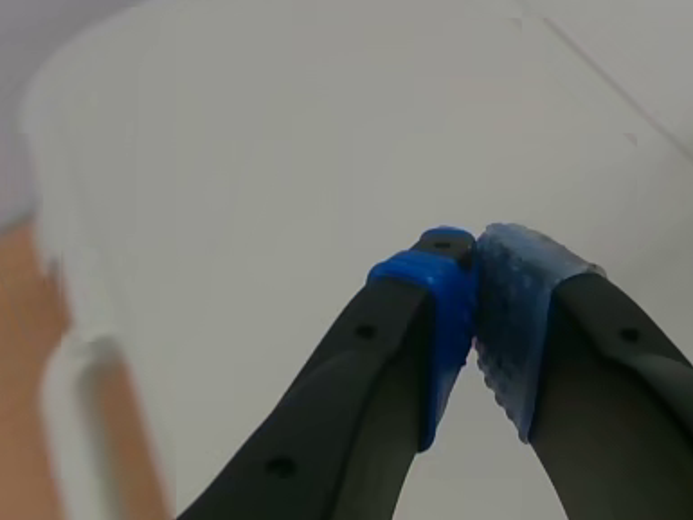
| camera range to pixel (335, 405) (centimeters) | 6.9 |
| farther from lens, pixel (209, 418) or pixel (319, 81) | pixel (319, 81) |
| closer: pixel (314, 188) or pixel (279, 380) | pixel (279, 380) |
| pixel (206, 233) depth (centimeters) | 36.5 |
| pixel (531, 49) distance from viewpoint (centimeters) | 37.0 |
